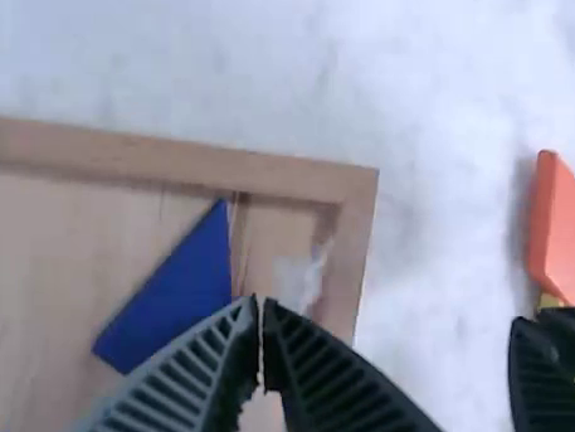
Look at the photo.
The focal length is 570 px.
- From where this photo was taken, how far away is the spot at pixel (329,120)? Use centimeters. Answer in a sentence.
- The depth of the spot at pixel (329,120) is 14.8 cm.
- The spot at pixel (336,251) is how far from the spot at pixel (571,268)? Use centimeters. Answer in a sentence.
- The direct distance between the spot at pixel (571,268) and the spot at pixel (336,251) works out to 7.4 cm.
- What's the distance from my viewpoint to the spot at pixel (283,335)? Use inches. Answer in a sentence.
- The distance between the lens and the spot at pixel (283,335) is 4.4 in.
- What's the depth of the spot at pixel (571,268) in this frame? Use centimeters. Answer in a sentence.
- The depth of the spot at pixel (571,268) is 16.9 cm.
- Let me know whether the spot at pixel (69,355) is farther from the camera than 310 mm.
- No
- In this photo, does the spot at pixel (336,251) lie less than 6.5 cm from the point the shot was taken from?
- No
